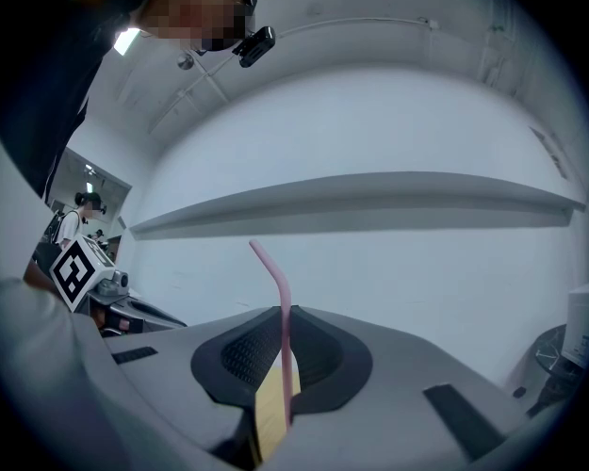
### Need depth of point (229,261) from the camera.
Maybe 27.8 inches.

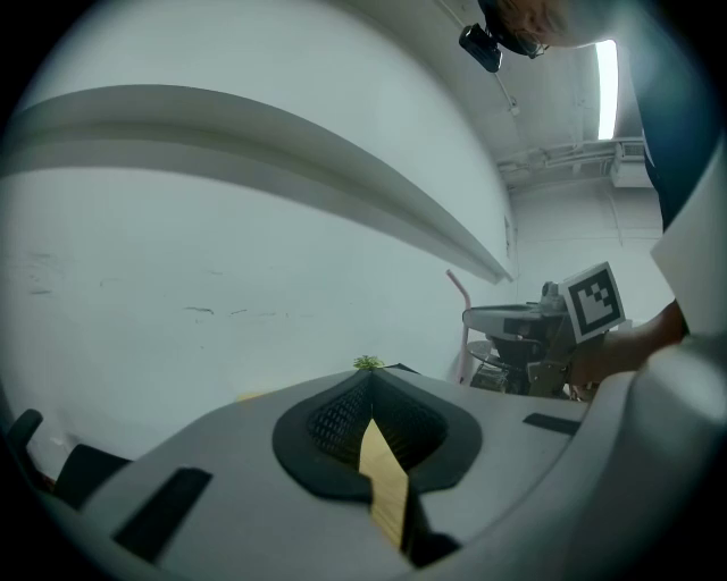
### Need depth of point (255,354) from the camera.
Maybe 16.3 inches.

